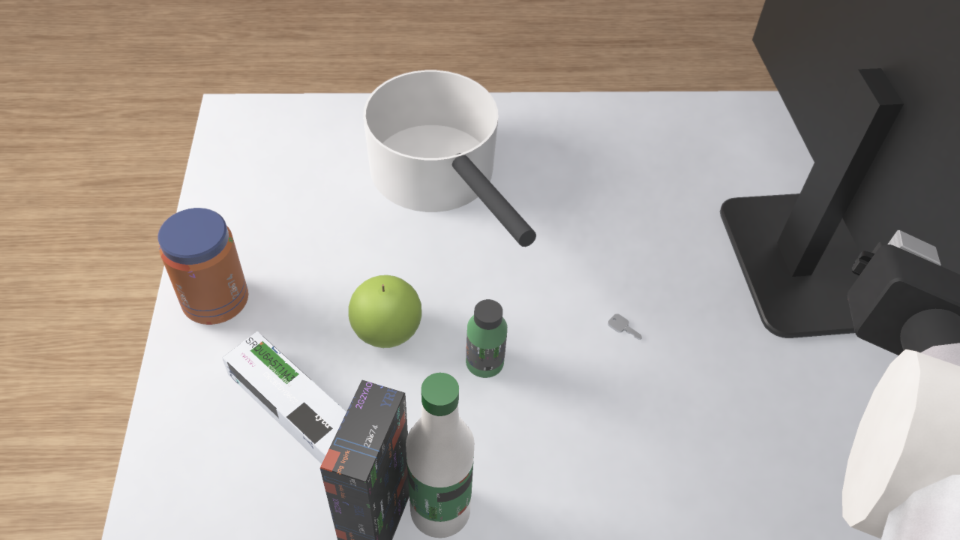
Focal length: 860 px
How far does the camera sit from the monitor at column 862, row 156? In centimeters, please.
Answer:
89.4 cm.
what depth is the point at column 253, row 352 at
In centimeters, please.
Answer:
92.3 cm.
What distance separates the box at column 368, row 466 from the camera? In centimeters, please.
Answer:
67.5 cm.
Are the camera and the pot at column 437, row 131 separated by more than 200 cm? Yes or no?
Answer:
No.
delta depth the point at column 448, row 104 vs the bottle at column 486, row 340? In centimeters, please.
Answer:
27.4 cm.
